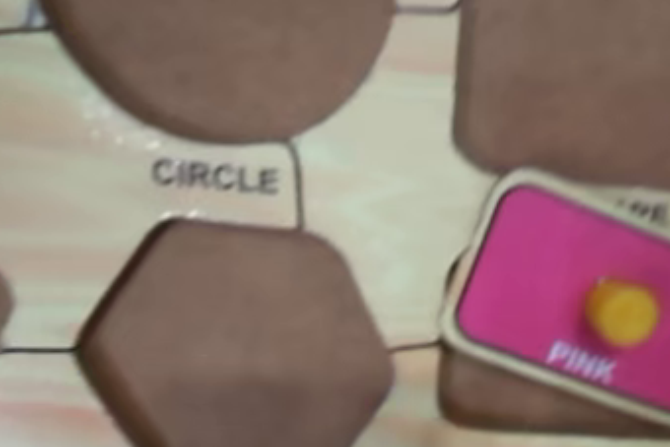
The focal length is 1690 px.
<question>Estimate, in the real 3D scene, the distance from the round yellow knob at pixel <623, 312> to the yellow wood-grain puzzle board at pixel <10, 150>. Report lengths in cm. A rough figure will do.</question>
<answer>14 cm</answer>
<question>Please tell me the depth of the round yellow knob at pixel <623, 312> as seen from the camera. Report lengths in cm. A rough figure will do.</question>
<answer>37 cm</answer>
<question>Would the round yellow knob at pixel <623, 312> go between two walls 3.7 cm apart?</question>
<answer>yes</answer>
